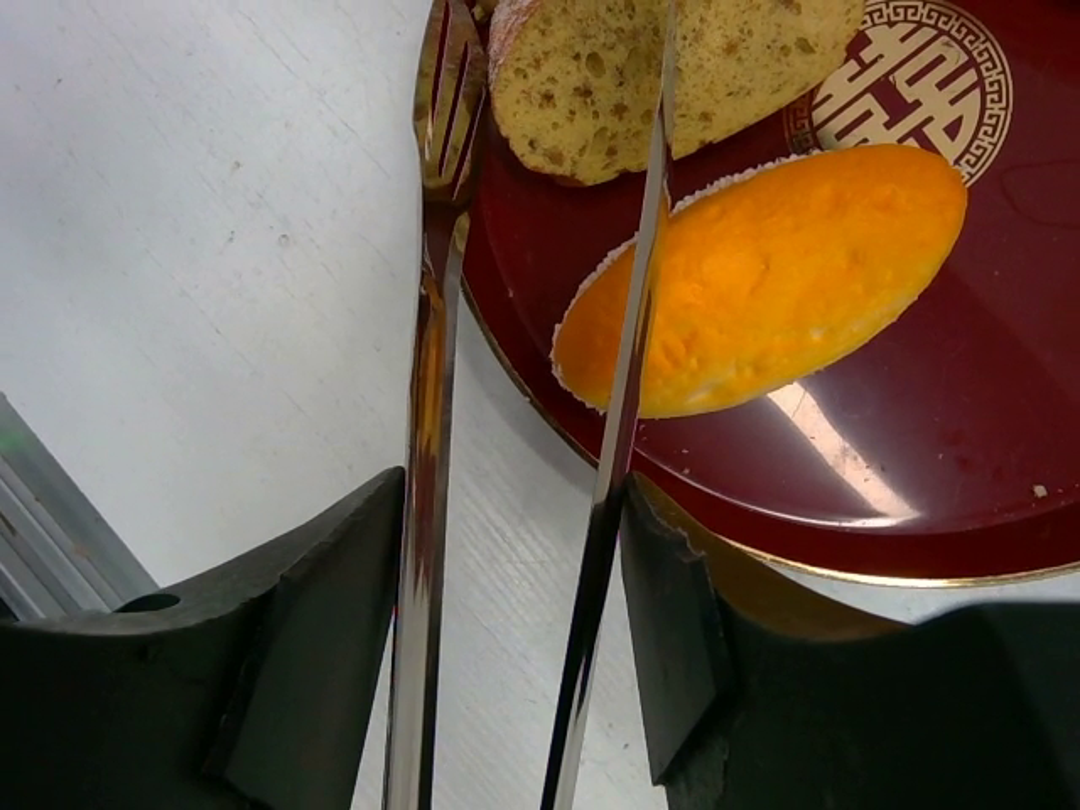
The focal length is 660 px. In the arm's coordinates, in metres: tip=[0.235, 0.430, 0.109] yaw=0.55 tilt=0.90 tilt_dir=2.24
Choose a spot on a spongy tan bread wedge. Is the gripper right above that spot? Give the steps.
Spongy tan bread wedge: pixel (576, 63)
Going straight down, the gripper lands at: (561, 463)
Offset right in the image ≈ 0.009 m
Offset up in the image ≈ 0.119 m
Image right, in the arm's axes = (cos(yaw), sin(yaw)) = (cos(0.55), sin(0.55)) = (0.853, 0.523)
Image up, in the arm's axes = (-sin(yaw), cos(yaw)) = (-0.523, 0.853)
Move = offset right × image right + offset up × image up = 0.009 × (0.853, 0.523) + 0.119 × (-0.523, 0.853) = (-0.055, 0.106) m
Goal = tip + move = (0.235, 0.430) + (-0.055, 0.106) = (0.180, 0.536) m
Distance to move = √((-0.055)² + 0.106²) = 0.119 m
Lined up (within 0.02 m)? 0.119 ≥ 0.02, so no
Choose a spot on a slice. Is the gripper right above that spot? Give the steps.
Slice: pixel (797, 260)
Going straight down, the gripper lands at: (561, 463)
Offset right in the image ≈ 0.068 m
Offset up in the image ≈ 0.057 m
Image right, in the arm's axes = (cos(yaw), sin(yaw)) = (cos(0.55), sin(0.55)) = (0.853, 0.523)
Image up, in the arm's axes = (-sin(yaw), cos(yaw)) = (-0.523, 0.853)
Move = offset right × image right + offset up × image up = 0.068 × (0.853, 0.523) + 0.057 × (-0.523, 0.853) = (0.028, 0.084) m
Goal = tip + move = (0.235, 0.430) + (0.028, 0.084) = (0.263, 0.514) m
Distance to move = √(0.028² + 0.084²) = 0.089 m
Lined up (within 0.02 m)? 0.089 ≥ 0.02, so no
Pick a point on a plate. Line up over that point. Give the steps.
Plate: pixel (917, 463)
Going straight down, the gripper lands at: (561, 463)
Offset right in the image ≈ 0.119 m
Offset up in the image ≈ 0.003 m
Image right, in the arm's axes = (cos(yaw), sin(yaw)) = (cos(0.55), sin(0.55)) = (0.853, 0.523)
Image up, in the arm's axes = (-sin(yaw), cos(yaw)) = (-0.523, 0.853)
Move = offset right × image right + offset up × image up = 0.119 × (0.853, 0.523) + 0.003 × (-0.523, 0.853) = (0.100, 0.065) m
Goal = tip + move = (0.235, 0.430) + (0.100, 0.065) = (0.335, 0.495) m
Distance to move = √(0.100² + 0.065²) = 0.119 m
Lined up to begin with (within 0.02 m)? 0.119 ≥ 0.02, so no
